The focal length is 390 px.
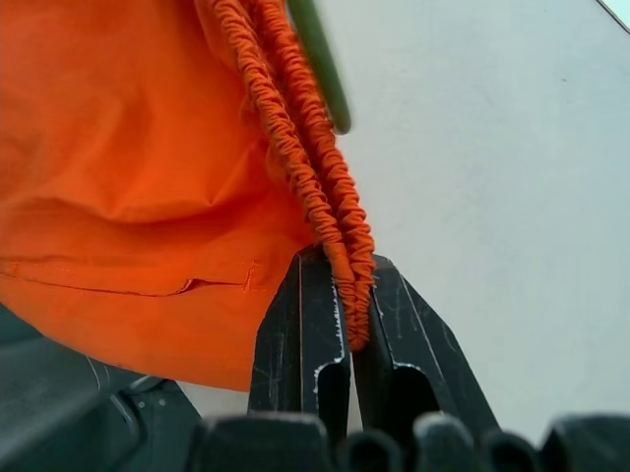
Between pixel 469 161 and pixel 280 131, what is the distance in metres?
0.19

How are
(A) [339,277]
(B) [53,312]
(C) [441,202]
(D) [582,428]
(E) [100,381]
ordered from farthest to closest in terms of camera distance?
(E) [100,381] > (C) [441,202] > (B) [53,312] > (A) [339,277] > (D) [582,428]

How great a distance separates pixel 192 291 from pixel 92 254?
0.05m

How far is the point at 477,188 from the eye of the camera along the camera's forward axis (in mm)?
229

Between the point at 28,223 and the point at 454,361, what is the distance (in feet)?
0.53

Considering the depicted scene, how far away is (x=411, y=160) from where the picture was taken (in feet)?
0.73

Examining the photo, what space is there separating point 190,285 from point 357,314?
0.07m

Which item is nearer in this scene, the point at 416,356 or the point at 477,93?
the point at 416,356

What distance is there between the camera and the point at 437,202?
22.1 cm

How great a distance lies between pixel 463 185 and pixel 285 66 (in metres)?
0.18

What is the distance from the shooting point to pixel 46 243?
150 millimetres

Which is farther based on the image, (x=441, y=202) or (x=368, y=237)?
(x=441, y=202)

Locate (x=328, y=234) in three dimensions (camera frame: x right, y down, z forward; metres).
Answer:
(0.003, 0.000, 0.073)

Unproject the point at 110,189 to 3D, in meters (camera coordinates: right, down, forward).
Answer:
(-0.071, -0.016, 0.137)

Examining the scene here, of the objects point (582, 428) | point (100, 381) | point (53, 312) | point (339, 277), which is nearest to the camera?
point (582, 428)

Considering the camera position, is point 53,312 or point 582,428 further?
point 53,312

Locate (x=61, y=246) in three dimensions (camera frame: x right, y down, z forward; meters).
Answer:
(-0.096, 0.004, 0.148)

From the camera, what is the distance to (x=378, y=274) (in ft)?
0.24

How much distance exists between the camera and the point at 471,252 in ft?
0.72

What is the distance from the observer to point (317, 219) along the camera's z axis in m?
0.07

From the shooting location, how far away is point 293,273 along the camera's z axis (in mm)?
72

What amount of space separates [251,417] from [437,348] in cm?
3.2

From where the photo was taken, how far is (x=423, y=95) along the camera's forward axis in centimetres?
23.4
